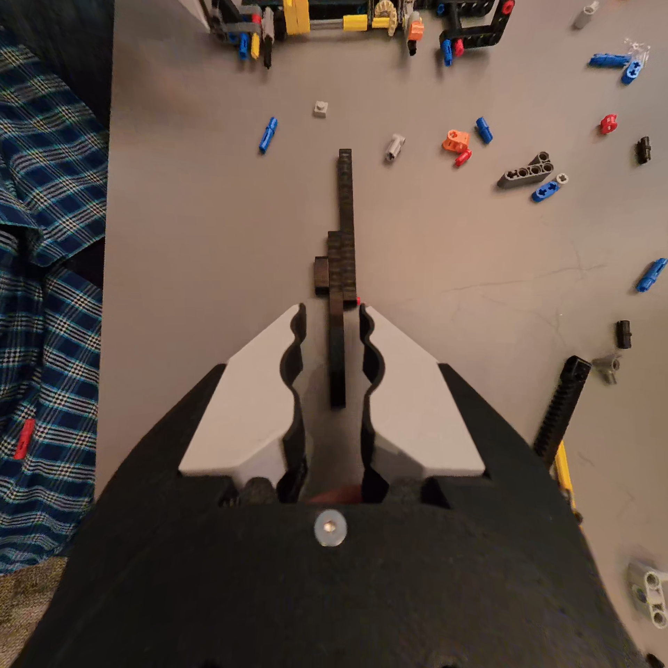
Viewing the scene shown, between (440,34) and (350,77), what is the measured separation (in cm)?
6.7

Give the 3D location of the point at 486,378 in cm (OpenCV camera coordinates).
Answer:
(8.6, 2.5, 15.9)

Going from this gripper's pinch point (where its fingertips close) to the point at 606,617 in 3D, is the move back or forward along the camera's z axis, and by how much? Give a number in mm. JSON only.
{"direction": "back", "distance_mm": 109}

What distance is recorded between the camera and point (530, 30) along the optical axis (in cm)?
20.0

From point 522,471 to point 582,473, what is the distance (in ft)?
0.44

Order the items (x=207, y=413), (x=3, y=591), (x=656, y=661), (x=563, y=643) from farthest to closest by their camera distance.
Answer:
(x=3, y=591) → (x=656, y=661) → (x=207, y=413) → (x=563, y=643)

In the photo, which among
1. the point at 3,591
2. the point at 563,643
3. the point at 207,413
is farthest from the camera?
the point at 3,591

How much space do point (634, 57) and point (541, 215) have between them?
14.2 cm

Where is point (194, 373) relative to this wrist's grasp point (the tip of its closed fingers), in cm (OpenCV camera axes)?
(-8.0, 3.7, 0.7)

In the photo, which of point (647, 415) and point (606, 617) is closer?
point (606, 617)

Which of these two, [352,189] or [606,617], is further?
[352,189]

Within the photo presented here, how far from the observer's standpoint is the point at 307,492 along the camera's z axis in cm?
14.8

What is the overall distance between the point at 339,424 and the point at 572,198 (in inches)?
7.97

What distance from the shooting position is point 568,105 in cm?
18.9

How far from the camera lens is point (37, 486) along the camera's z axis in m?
0.18

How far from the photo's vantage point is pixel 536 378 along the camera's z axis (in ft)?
0.52

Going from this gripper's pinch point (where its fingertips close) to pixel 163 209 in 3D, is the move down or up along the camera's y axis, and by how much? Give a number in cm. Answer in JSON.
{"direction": "up", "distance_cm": 6.4}

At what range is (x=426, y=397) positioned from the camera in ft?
0.27

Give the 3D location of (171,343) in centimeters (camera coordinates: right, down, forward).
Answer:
(-9.4, 0.5, 16.2)

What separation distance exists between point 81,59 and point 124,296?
8.22 inches

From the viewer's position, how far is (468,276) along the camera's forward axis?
16.9 cm

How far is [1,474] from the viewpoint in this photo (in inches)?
6.70

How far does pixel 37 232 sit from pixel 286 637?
9.76 inches

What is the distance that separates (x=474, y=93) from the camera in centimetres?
19.1

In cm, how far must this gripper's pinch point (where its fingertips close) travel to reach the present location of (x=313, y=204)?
7.3

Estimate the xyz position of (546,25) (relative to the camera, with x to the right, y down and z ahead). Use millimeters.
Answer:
(152, -221, 201)
